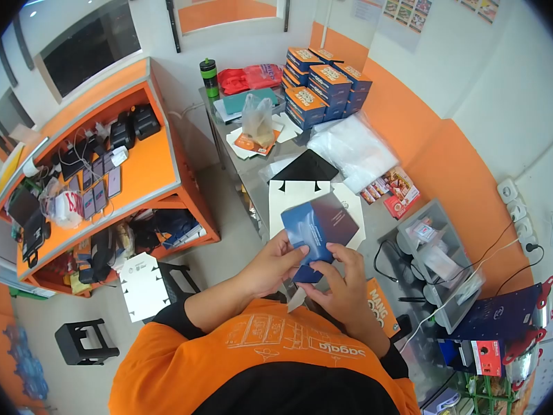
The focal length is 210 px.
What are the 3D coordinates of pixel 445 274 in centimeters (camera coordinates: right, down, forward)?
(62.3, 24.3, 56.6)

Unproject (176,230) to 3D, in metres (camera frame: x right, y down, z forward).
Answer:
(-0.657, 0.153, 1.284)

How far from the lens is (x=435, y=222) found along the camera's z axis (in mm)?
706

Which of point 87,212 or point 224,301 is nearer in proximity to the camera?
point 224,301

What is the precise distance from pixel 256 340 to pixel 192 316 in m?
0.14

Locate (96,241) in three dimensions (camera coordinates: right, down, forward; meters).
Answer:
(-1.110, 0.203, 0.943)

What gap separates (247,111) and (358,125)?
50.2 centimetres

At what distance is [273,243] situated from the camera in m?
0.35

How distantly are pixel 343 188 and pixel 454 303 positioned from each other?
0.72 meters

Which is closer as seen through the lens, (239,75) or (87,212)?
(87,212)

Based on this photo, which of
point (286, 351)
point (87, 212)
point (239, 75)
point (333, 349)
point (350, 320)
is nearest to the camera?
point (286, 351)

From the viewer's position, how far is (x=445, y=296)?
1.833 feet

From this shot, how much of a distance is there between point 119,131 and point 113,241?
71.0cm

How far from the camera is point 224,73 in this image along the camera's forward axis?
1003 mm

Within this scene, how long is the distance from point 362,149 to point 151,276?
1204 millimetres

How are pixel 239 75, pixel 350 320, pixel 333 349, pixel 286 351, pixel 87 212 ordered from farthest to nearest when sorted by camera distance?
pixel 239 75 → pixel 87 212 → pixel 350 320 → pixel 333 349 → pixel 286 351

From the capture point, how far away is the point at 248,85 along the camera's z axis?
3.324ft

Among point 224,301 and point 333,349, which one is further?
point 224,301

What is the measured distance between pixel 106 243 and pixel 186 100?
103.3 cm

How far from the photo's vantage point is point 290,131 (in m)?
0.93

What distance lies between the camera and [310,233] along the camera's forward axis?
34.6 centimetres

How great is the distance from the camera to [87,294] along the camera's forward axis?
3.640 ft

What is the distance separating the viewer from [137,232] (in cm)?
130.3
